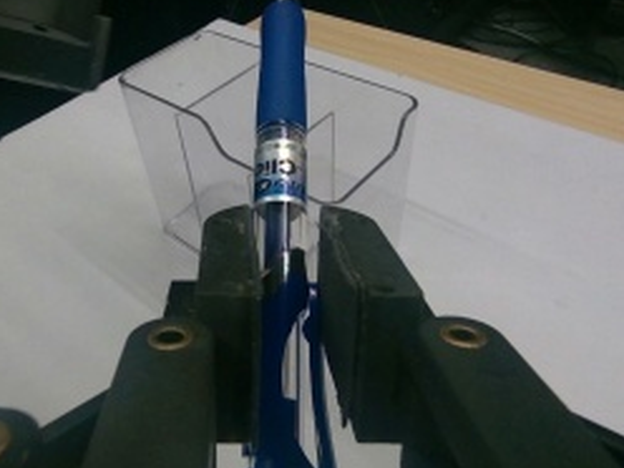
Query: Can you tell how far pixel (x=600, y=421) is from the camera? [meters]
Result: 0.236 m
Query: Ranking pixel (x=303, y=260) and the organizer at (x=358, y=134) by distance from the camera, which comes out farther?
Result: the organizer at (x=358, y=134)
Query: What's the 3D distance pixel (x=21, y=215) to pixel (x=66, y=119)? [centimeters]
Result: 10.9 cm
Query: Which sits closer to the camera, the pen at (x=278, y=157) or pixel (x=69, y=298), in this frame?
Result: the pen at (x=278, y=157)
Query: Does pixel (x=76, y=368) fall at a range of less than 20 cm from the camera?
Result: nope
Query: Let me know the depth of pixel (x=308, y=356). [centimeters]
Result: 8.7 cm
